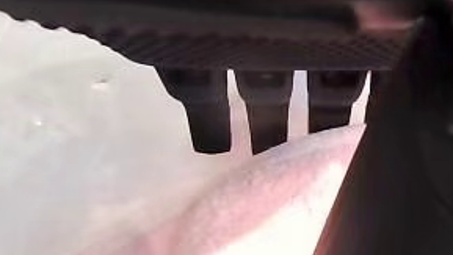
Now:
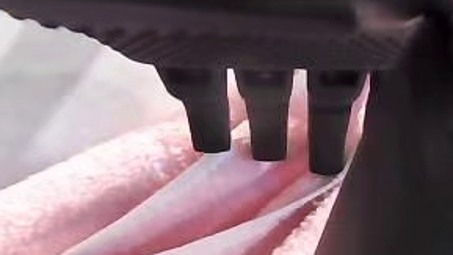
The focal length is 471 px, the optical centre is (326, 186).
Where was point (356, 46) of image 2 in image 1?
on the gripper
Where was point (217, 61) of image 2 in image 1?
on the gripper
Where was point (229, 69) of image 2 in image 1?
on the gripper
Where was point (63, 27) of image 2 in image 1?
on the gripper
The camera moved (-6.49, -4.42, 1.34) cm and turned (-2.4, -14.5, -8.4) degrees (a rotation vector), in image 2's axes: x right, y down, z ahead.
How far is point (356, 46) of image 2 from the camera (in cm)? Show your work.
Match in image 1: it moves with the camera, so can't triangulate
Estimated depth ≈ 6.8 cm
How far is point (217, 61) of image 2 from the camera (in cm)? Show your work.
Match in image 1: it moves with the camera, so can't triangulate
Estimated depth ≈ 6.1 cm
